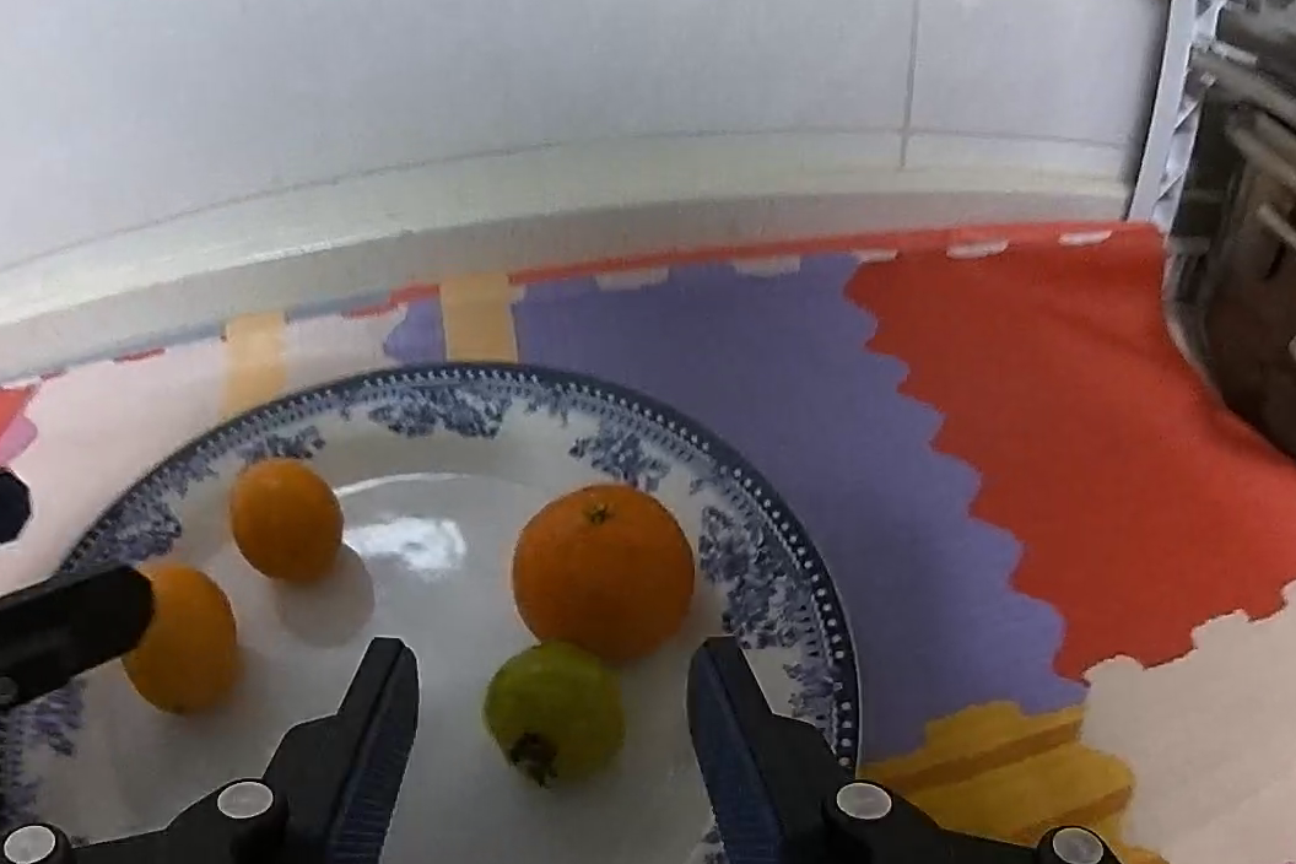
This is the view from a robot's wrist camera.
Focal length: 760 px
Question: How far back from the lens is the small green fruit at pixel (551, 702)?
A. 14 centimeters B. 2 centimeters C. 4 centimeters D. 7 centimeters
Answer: A. 14 centimeters

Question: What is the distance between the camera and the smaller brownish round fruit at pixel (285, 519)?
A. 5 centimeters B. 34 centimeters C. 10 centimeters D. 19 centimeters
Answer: D. 19 centimeters

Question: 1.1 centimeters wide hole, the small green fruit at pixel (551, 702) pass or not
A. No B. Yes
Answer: A. No

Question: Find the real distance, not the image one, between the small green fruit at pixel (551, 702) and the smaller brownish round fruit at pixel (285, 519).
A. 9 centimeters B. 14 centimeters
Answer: A. 9 centimeters

